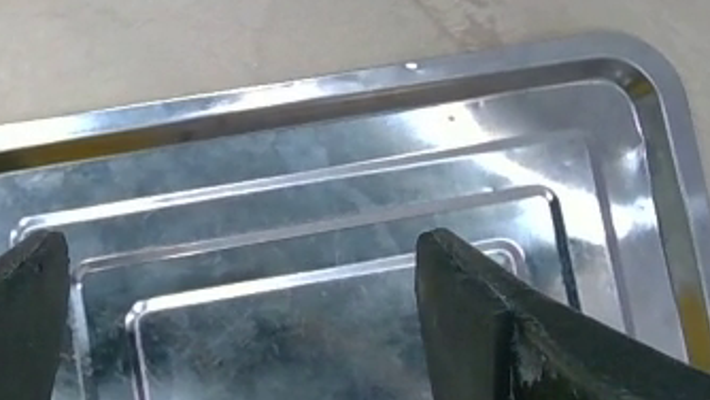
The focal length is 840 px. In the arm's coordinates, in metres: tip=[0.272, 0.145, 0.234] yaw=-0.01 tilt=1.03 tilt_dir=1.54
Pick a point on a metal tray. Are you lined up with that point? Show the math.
Metal tray: pixel (241, 224)
Going straight down, the gripper lands at: (223, 260)
Offset right in the image ~ 0.008 m
Offset up in the image ~ 0.015 m
Image right, in the arm's axes = (cos(yaw), sin(yaw)) = (cos(-0.01), sin(-0.01)) = (1.000, -0.010)
Image up, in the arm's axes = (-sin(yaw), cos(yaw)) = (0.010, 1.000)
Move = offset right * image right + offset up * image up = 0.008 * (1.000, -0.010) + 0.015 * (0.010, 1.000) = (0.008, 0.015) m
New position = tip + move = (0.272, 0.145) + (0.008, 0.015) = (0.280, 0.160) m
Length of the move = sqrt(0.008**2 + 0.015**2) = 0.017 m
Lined up (within 0.02 m)? 0.017 < 0.02, so yes
